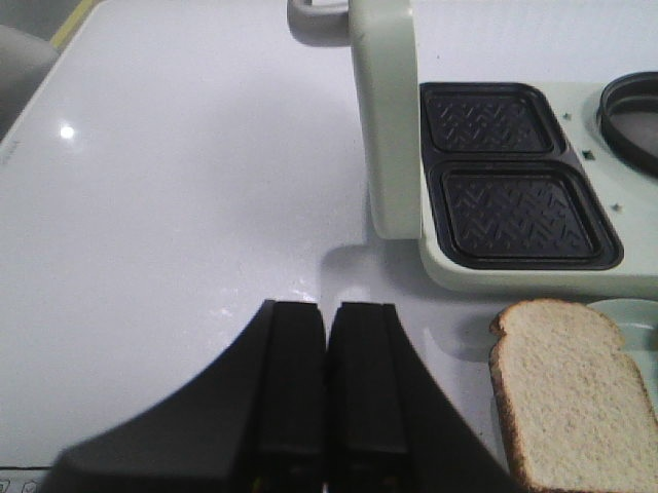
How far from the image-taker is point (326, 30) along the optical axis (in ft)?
0.951

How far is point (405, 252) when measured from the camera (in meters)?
0.456

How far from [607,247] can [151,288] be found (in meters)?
0.367

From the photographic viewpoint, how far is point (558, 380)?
0.342 metres

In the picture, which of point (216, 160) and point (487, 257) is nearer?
point (487, 257)

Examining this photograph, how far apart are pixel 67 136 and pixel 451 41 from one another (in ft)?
1.702

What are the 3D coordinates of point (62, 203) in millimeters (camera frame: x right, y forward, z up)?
(-260, 494, 19)

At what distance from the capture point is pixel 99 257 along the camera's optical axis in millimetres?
450

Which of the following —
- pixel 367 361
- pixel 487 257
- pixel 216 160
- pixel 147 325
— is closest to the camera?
pixel 367 361

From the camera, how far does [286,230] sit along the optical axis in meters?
0.476

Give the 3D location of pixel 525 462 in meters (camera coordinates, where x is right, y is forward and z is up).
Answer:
(0.116, 0.301, -0.142)

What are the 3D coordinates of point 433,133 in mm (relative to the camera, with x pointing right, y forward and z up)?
(99, 481, 87)

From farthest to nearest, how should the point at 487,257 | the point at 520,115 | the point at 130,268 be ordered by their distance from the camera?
1. the point at 520,115
2. the point at 130,268
3. the point at 487,257

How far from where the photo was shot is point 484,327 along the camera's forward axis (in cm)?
40.5

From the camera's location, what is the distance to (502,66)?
0.677 metres

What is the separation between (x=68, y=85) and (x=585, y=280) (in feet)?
2.021

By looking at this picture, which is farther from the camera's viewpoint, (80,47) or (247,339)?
(80,47)

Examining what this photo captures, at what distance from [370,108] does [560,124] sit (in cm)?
30.3

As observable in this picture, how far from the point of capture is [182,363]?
0.384 meters

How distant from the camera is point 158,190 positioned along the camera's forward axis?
50.9 centimetres

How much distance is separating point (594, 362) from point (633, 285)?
72 mm

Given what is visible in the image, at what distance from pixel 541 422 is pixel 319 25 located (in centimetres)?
27.9

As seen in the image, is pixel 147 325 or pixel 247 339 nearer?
pixel 247 339
